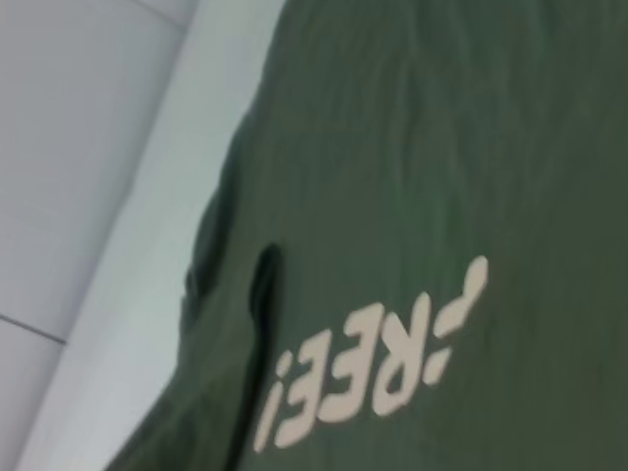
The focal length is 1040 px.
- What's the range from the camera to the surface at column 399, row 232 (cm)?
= 46.8
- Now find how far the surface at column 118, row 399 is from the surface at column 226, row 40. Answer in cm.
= 36.5
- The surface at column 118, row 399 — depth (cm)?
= 78.7
